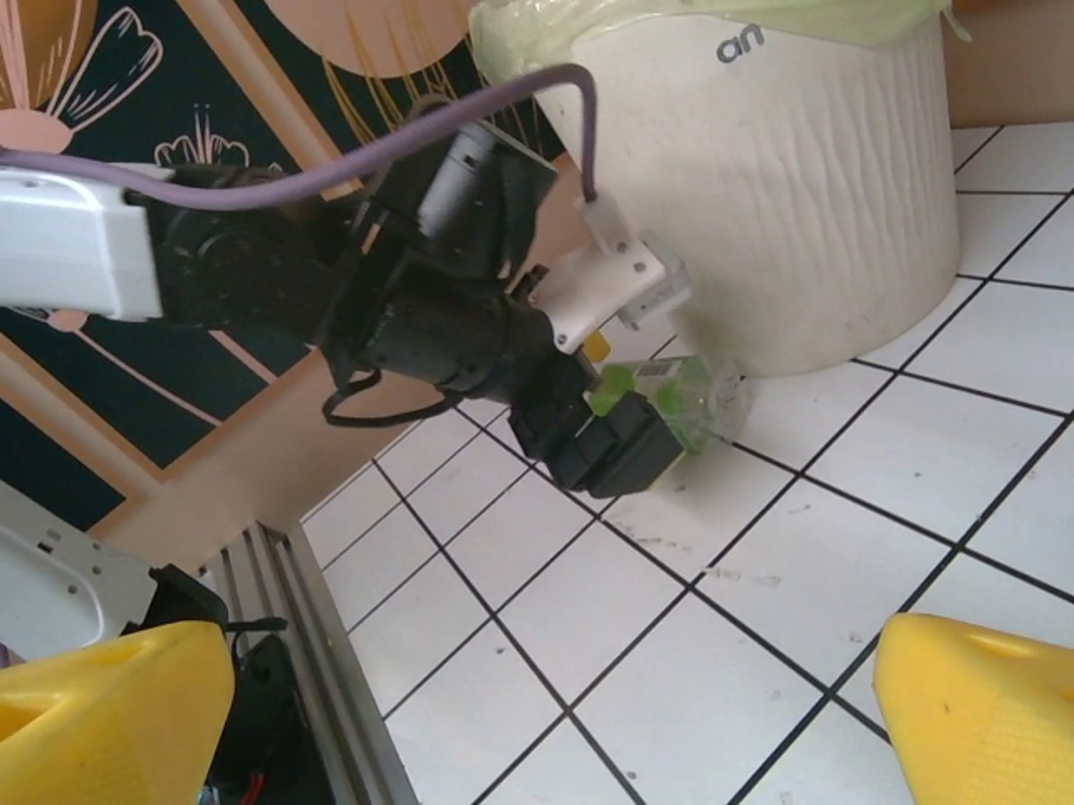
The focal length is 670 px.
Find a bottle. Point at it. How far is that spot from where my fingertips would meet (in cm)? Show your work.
Where the fingertips would meet: pixel (551, 653), depth ≈ 9.3 cm
Bottle: pixel (702, 406), depth ≈ 44.0 cm
Forward = object depth − fingertip depth = 44.0 − 9.3 = 34.7 cm
Right of the fingertips ≈ 10.8 cm
Down from the fingertips ≈ -3.6 cm
Straight-line distance = √(forward² + right² + down²) = √(34.7² + 10.8² + (-3.6)²) = 36.5 cm
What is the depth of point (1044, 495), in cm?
32.7
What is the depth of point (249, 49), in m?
0.619
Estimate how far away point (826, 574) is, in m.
0.355
